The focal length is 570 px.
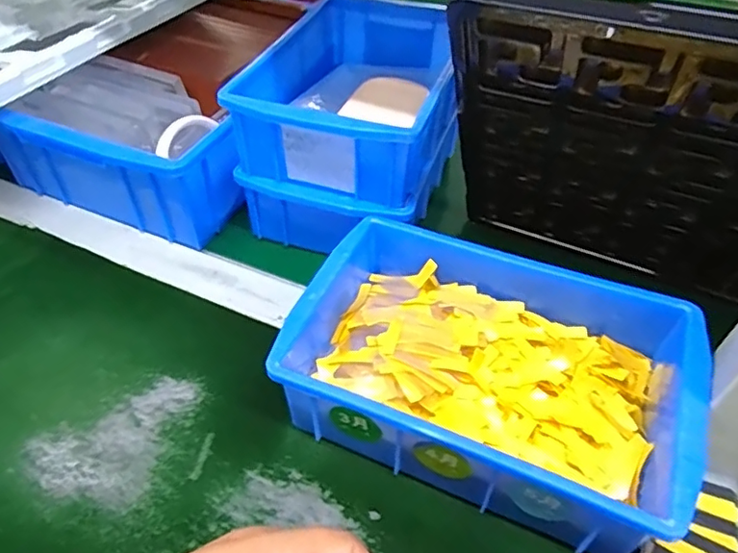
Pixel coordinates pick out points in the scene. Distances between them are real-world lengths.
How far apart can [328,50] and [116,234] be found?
9.30 inches

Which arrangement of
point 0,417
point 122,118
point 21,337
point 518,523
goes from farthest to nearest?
1. point 122,118
2. point 21,337
3. point 0,417
4. point 518,523

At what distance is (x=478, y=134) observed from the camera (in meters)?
0.346

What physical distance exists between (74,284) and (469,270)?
27.8cm

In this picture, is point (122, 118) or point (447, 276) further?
point (122, 118)

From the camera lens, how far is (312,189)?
0.385 m

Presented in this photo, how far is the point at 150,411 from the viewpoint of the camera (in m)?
0.328

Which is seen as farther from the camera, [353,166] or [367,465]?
[353,166]

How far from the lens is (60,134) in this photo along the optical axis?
0.383 m

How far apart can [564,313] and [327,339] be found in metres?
0.141

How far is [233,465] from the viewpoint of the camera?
1.004ft

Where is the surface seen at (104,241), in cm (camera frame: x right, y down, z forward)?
(-20.6, -2.7, 43.0)

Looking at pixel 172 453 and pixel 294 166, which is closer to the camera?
pixel 172 453

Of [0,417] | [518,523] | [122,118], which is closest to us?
[518,523]

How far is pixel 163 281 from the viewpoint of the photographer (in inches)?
15.77

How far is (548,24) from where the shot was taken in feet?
0.804

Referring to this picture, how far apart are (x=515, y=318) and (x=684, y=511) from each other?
0.134m

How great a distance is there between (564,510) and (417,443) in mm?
71

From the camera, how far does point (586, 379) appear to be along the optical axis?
0.312 meters

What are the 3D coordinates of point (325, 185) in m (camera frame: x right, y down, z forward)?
(-0.029, -0.061, 0.378)

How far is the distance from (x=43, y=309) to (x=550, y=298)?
334mm

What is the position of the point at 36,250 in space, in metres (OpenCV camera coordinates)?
(-0.252, -0.020, 0.416)

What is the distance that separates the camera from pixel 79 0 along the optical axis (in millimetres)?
557
